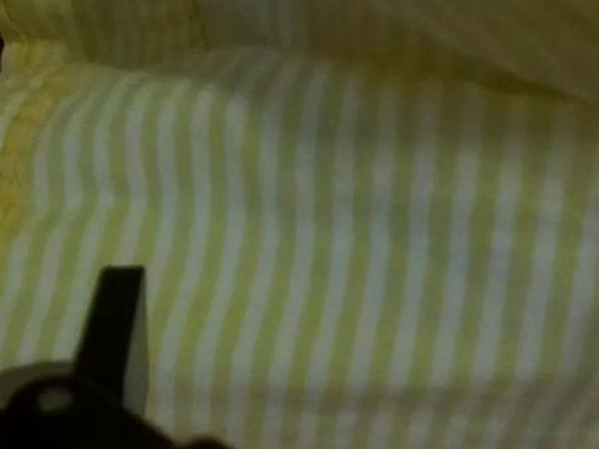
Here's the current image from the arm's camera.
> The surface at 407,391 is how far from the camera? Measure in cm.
about 21.1cm
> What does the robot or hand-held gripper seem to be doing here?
It seems to be handling or moving over a piece of fabric.
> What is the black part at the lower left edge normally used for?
Gripping objects
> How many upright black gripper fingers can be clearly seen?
One
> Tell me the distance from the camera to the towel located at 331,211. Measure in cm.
about 21.2cm
